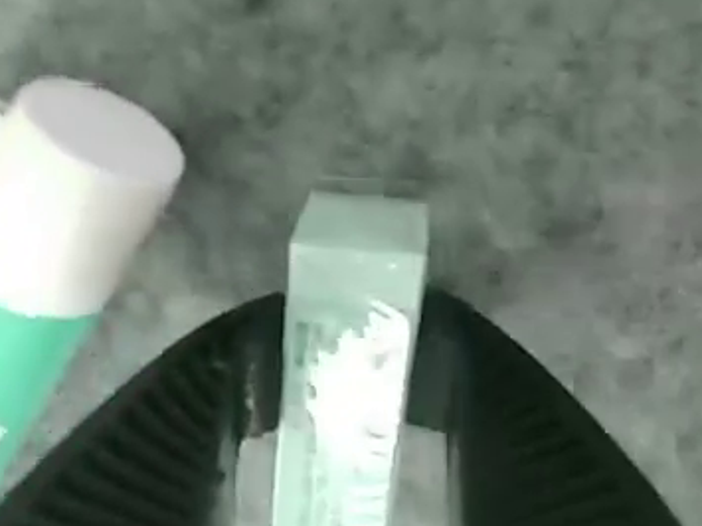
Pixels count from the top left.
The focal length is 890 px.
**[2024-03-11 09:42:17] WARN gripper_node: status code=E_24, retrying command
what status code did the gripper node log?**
the gripper node logged status code E_24.

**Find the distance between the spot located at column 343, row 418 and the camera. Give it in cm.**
12.1

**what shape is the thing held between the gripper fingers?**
it's a long, narrow rectangular block.

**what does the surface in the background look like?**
it's grey with a mottled, blotchy texture.

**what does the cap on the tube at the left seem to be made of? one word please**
plastic

